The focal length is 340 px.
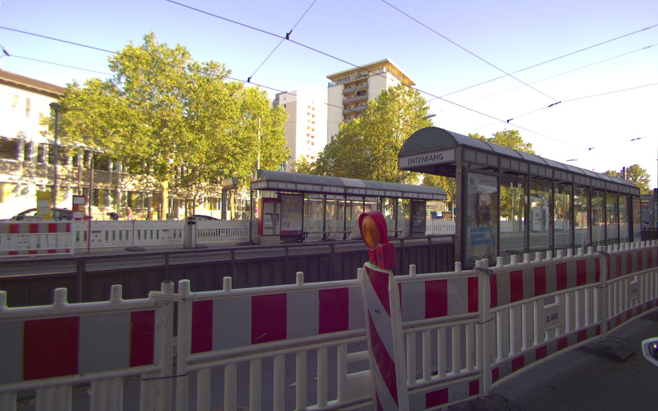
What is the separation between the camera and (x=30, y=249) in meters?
9.21

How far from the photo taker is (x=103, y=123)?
84.2ft

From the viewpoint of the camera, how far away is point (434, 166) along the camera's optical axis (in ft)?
27.9

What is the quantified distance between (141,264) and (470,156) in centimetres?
880

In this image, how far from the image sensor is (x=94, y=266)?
8698mm

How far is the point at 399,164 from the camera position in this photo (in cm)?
768

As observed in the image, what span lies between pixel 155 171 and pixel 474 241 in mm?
31670

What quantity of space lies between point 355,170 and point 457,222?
4611cm

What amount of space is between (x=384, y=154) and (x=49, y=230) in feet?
121

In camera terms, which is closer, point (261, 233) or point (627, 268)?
point (627, 268)

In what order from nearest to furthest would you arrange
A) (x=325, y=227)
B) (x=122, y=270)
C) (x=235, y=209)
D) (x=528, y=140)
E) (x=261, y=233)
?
(x=122, y=270)
(x=261, y=233)
(x=325, y=227)
(x=235, y=209)
(x=528, y=140)

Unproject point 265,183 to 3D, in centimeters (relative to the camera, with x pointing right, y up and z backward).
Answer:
(-260, 92, -1336)

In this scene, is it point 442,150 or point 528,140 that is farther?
point 528,140

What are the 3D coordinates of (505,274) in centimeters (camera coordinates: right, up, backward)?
(389, -143, -756)

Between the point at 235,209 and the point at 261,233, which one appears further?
the point at 235,209

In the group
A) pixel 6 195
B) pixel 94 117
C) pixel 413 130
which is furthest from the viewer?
pixel 6 195

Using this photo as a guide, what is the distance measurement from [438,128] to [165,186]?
3320 centimetres

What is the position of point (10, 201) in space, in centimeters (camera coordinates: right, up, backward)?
(-2810, 53, -2949)

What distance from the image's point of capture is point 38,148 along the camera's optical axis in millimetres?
33137

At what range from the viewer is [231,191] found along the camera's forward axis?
5197cm

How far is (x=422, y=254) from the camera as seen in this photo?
19.4ft

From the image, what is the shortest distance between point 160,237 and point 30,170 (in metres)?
27.7

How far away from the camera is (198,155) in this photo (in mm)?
32896
